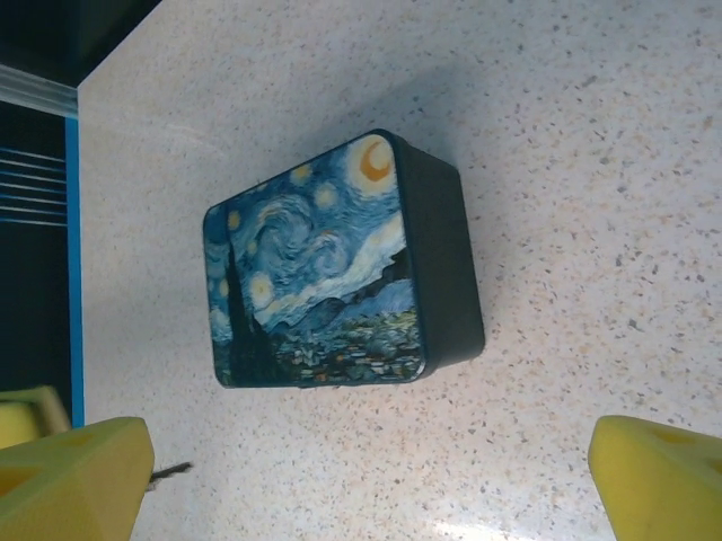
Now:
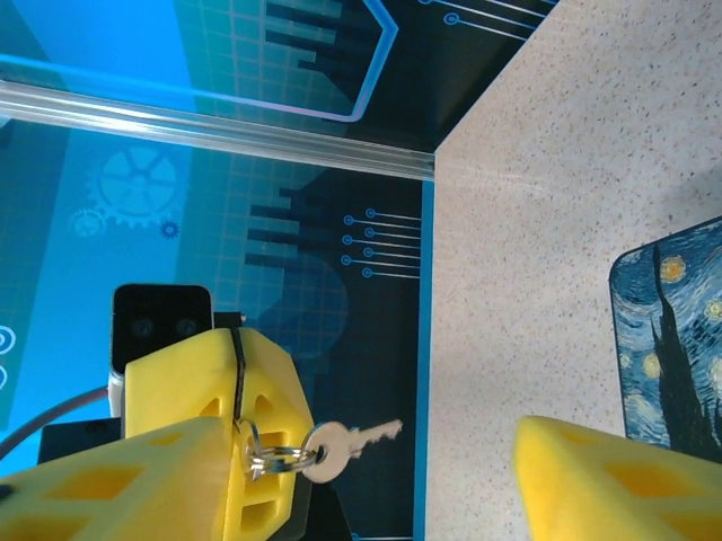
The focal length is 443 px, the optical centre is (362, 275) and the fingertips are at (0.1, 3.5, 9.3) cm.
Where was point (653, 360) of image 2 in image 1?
[225, 283]
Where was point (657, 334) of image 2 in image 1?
[226, 265]
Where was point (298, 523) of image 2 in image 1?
out of view
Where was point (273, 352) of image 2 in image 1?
out of view
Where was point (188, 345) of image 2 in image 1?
out of view
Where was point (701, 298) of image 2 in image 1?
[246, 239]
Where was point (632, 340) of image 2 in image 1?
[213, 271]
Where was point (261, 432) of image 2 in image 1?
out of view
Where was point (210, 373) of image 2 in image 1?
out of view
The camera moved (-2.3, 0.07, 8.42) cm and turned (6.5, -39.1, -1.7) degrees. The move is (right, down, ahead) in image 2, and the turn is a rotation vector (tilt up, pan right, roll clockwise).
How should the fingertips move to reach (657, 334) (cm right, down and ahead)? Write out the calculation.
Match in image 1: (226, 265)
Lens distortion: small
With the camera's turn undone = (226, 265) rotated by (-6.5, 39.1, 1.7) degrees = (541, 319)
Parallax in x = 541 - 657 = -116 px
Pixels from centre = 541 - 362 = 179 px
Depth = (focal length · move right - pixels from centre · move ahead) / parallax = (443 · (-2.3) - 179 · 8.42) / (-116) = (-1018.9 - 1507.18) / (-116) = -2526.08 / (-116) = 21.8 cm
Right of the camera ≈ 14.7 cm
Down from the camera ≈ 3.0 cm
From the fingertips = (right, down, depth) - fingertips = (14.7, 3.0, 21.8) - (0.1, 3.5, 9.3) = (14.6, -0.5, 12.5) cm
Between the fingers? no
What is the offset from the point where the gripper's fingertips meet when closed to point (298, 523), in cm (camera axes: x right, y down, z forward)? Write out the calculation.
Match in image 1: out of view, so can't triangulate
Depth ≈ 13.3 cm
Right of the camera = (x - centre x) · depth / focal length = (298 - 362) · 13.3 / 443 = -1.9 cm
Down from the camera = (y - centre y) · depth / focal length = (523 - 275) · 13.3 / 443 = 7.4 cm
From the fingertips = (right, down, depth) - fingertips = (-1.9, 7.4, 13.3) - (0.1, 3.5, 9.3) = (-2.0, 3.9, 4.0) cm
Between the fingers? no
